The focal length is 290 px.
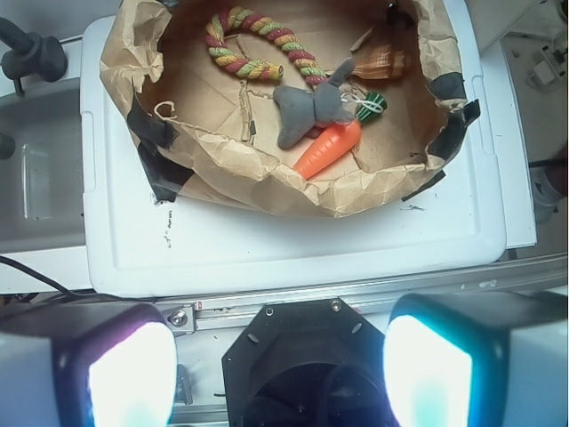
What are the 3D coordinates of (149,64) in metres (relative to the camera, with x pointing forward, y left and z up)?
(0.197, 0.083, 0.106)

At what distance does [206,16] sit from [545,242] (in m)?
0.414

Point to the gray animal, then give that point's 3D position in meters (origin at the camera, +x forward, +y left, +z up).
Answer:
(308, 112), at (0.257, -0.034, 0.093)

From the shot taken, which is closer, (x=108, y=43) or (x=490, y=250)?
(x=108, y=43)

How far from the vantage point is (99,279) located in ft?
0.927

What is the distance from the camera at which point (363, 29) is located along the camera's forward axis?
0.923 ft

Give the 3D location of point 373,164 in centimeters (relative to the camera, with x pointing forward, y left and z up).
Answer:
(27.5, -9.8, 5.1)

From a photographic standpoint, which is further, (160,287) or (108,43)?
(160,287)

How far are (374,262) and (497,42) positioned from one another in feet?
0.883

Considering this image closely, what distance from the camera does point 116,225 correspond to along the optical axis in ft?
0.935

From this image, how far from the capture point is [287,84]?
0.946ft

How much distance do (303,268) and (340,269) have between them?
3.4 cm

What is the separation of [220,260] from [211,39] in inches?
8.16

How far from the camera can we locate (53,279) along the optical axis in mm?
293

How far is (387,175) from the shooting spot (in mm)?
175

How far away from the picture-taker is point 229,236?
0.913ft

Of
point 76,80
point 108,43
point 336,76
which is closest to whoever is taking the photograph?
point 108,43

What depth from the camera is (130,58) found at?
19.2 centimetres
